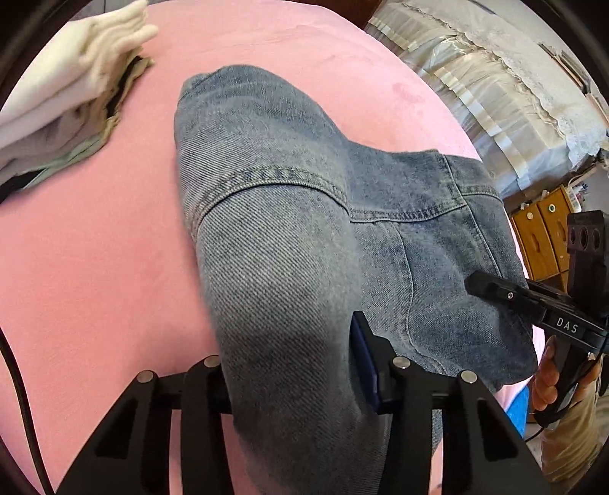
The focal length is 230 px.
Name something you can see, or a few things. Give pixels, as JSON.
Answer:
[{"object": "wooden cabinet", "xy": [544, 236]}, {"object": "folded blue denim garment", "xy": [289, 236]}, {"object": "pink bed", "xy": [88, 248]}]

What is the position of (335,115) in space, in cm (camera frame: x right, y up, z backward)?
(5.0, 21.9, -30.8)

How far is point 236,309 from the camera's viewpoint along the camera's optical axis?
7.6 centimetres

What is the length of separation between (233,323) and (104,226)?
0.191 meters

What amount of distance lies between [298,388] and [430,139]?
19.16 inches

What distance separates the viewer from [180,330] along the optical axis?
16.2 cm

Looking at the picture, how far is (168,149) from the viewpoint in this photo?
0.206m

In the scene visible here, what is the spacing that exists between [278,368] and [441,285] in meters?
0.153

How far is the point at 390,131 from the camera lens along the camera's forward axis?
0.336 m

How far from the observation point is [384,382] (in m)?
0.066

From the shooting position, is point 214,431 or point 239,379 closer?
point 214,431

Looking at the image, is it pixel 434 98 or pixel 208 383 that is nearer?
pixel 208 383

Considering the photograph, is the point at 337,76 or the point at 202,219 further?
the point at 337,76

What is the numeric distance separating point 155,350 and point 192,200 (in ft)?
0.421

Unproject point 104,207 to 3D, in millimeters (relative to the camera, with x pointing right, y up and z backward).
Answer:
(-194, 50, -164)

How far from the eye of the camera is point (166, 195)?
19.1 centimetres

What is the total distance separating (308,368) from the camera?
7.2 centimetres

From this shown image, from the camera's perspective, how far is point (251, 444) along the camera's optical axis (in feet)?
0.220
